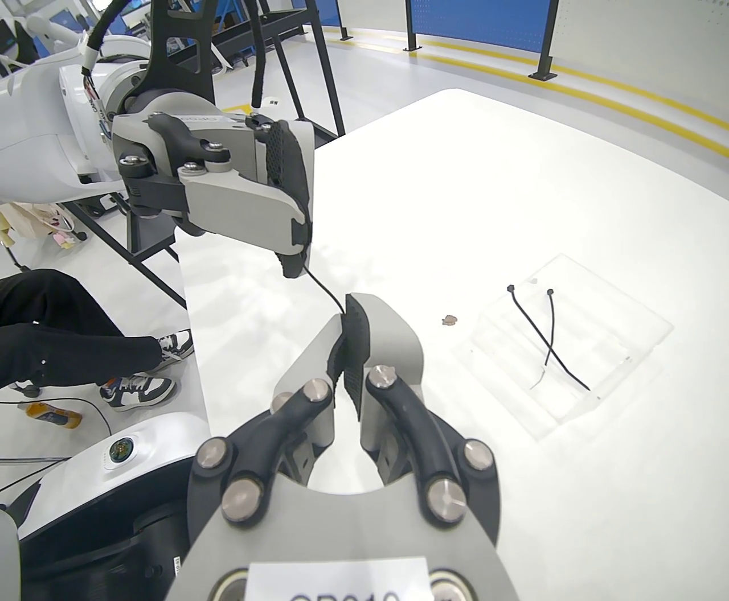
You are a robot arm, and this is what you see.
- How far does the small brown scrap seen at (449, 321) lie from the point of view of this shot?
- 10.1 in
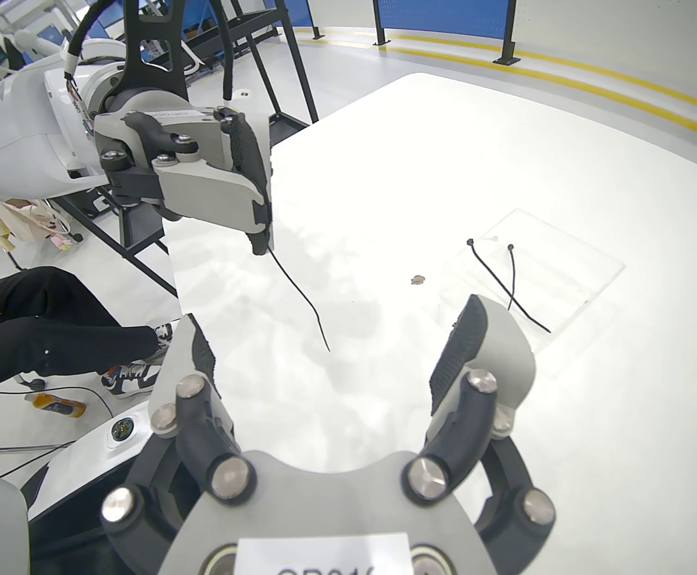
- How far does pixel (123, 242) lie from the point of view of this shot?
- 30.2 in
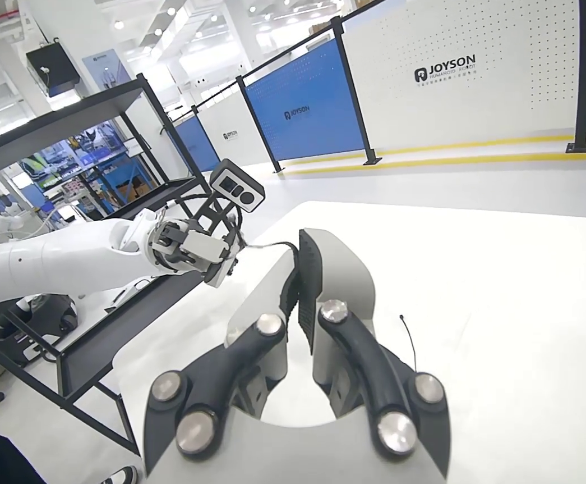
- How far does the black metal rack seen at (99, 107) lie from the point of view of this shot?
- 33.2 in
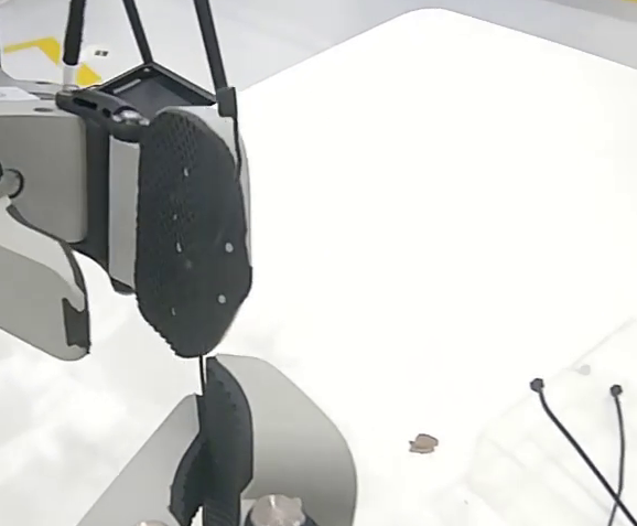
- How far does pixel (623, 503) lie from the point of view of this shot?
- 9.2 in
